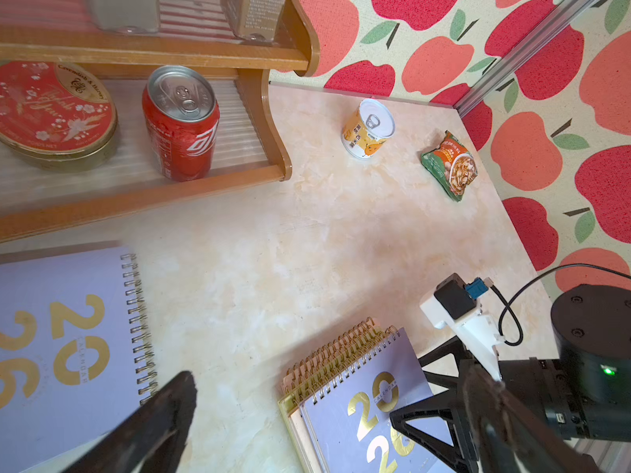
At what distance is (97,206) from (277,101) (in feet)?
0.979

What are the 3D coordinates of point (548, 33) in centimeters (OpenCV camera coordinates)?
(51.3, -41.9, 55.3)

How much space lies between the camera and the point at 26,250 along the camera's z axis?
0.831ft

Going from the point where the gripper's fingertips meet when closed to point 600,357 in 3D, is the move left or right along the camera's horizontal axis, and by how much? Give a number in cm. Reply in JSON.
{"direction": "right", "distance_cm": 18.1}

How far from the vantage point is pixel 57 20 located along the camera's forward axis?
0.574 feet

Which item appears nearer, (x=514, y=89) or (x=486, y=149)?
(x=514, y=89)

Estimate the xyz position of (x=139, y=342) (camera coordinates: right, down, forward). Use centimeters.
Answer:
(-16.3, 9.2, 25.4)

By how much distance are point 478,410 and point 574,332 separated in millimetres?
167

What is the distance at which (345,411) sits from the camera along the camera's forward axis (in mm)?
265

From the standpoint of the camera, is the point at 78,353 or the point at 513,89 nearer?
the point at 78,353

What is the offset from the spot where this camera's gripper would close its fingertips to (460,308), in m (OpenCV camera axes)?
(0.131, 0.014, 0.145)

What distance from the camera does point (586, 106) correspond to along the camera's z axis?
20.86 inches

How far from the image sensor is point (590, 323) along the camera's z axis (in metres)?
0.182

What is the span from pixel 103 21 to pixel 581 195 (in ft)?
2.700

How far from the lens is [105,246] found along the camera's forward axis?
0.279 m

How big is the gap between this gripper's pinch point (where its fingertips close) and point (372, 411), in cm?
22.5

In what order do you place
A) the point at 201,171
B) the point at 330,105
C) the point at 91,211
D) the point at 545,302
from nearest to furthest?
1. the point at 91,211
2. the point at 201,171
3. the point at 330,105
4. the point at 545,302

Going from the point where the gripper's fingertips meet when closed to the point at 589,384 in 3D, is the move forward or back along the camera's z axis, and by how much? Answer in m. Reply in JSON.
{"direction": "forward", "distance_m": 0.085}

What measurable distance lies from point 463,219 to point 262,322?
1.501 ft

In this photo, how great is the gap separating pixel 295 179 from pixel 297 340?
0.707 ft

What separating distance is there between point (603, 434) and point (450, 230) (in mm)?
369

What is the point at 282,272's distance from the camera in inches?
13.63

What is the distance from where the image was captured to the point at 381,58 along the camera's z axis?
52.3 centimetres

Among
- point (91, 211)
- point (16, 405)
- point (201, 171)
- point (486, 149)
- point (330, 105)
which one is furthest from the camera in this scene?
point (486, 149)

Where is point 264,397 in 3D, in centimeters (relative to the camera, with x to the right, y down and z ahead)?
(-5.4, 16.2, 29.0)

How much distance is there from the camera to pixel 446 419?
0.239 m

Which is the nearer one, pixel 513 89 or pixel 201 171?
pixel 201 171
